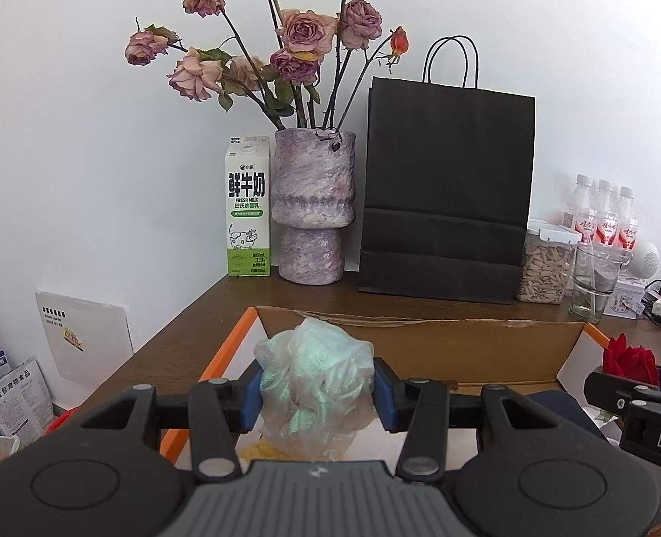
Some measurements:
**Question:** Do you think the crumpled pale wad near (x=318, y=382) or the table near (x=182, y=341) is closer to the camera?
**Answer:** The crumpled pale wad.

**Question:** Check whether the box near (x=416, y=341) lies at a greater depth than the milk carton near (x=247, y=205).
**Answer:** No.

**Question:** Estimate the distance between the camera and pixel (x=411, y=122).
**Answer:** 48.0 cm.

**Question:** how far away is the black bag near (x=443, y=191) from the box near (x=416, y=341)
**Answer:** 28.0 cm.

**Question:** which is nearer, the seed jar near (x=544, y=270) or pixel (x=182, y=509)
**Answer:** Pixel (x=182, y=509).

